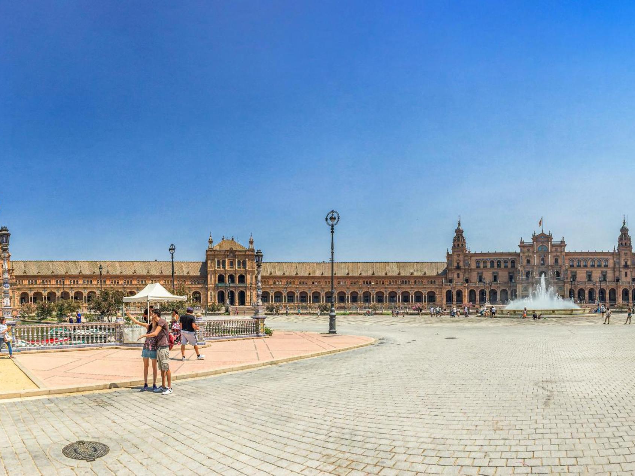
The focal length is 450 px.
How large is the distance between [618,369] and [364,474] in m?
12.0

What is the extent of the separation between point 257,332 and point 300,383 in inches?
516

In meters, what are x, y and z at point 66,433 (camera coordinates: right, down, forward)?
(-4.17, 3.26, 7.37)

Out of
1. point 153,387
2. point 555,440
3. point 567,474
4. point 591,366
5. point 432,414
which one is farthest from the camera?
point 591,366

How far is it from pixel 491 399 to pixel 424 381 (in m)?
2.28

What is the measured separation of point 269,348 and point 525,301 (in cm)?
6221

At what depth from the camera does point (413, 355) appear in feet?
57.9

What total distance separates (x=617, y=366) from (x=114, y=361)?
54.1 ft

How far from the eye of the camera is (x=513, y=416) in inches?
334

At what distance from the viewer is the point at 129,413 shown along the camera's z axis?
8.67 metres

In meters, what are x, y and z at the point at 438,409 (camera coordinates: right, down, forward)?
(2.36, 3.37, 8.98)

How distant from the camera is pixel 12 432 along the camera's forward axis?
7.37 metres

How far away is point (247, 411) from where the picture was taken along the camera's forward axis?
8755 mm

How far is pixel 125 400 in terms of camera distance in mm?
9735

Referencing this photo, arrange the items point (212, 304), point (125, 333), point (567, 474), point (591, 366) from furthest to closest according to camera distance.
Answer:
point (212, 304) → point (125, 333) → point (591, 366) → point (567, 474)

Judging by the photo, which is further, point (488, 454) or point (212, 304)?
point (212, 304)

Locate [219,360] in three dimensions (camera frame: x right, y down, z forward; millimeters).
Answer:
(-3323, 4176, 15227)

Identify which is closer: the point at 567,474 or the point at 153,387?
the point at 567,474

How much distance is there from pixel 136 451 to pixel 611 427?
765 centimetres

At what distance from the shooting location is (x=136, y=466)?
5.99 m

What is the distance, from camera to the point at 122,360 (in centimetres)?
1554

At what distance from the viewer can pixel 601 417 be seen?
8415mm
